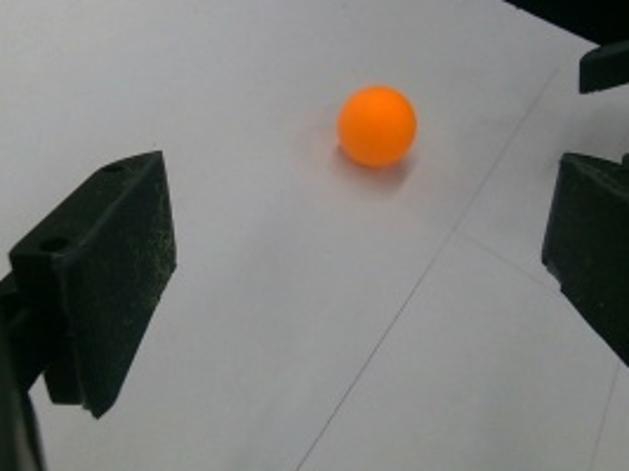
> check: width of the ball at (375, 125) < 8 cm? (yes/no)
Yes.
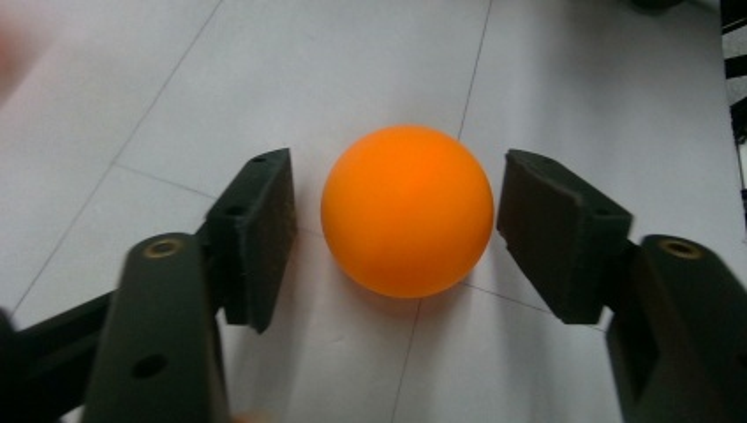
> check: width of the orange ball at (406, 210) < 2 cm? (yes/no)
No.
